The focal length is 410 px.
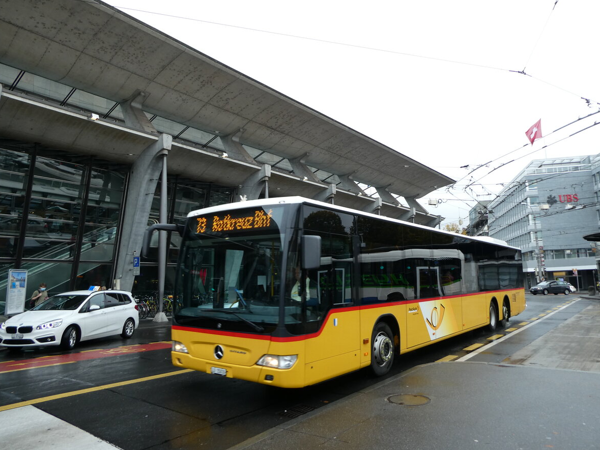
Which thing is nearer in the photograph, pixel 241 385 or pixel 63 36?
pixel 241 385

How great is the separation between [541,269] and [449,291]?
53519 mm

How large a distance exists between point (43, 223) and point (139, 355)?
1246 cm

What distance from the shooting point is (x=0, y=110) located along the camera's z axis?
52.8 feet

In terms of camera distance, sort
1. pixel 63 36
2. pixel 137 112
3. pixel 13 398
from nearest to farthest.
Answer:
pixel 13 398
pixel 63 36
pixel 137 112

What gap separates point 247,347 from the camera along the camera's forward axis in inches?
212

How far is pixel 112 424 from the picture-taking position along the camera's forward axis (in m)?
4.89

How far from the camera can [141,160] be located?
67.5ft

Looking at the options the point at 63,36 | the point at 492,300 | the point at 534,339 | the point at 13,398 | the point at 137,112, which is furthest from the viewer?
the point at 137,112

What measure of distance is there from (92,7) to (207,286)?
14.8 meters

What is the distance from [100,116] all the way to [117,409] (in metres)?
18.8

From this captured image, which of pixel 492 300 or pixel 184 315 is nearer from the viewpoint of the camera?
pixel 184 315

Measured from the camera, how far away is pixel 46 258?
61.5 ft

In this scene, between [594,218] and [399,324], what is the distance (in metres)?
70.2

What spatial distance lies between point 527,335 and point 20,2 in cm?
2052

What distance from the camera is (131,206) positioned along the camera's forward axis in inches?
824

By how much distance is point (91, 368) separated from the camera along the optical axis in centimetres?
823

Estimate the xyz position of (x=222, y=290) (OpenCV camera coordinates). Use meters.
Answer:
(-1.11, 0.94, 5.84)

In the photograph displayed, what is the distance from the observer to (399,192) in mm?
41622

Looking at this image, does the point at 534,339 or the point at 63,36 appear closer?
the point at 534,339

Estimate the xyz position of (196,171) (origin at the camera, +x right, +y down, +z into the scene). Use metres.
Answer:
(-6.08, -3.12, 23.74)

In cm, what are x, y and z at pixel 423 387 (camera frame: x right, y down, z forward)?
(179, 235, 588)

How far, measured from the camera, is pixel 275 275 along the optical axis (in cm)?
538
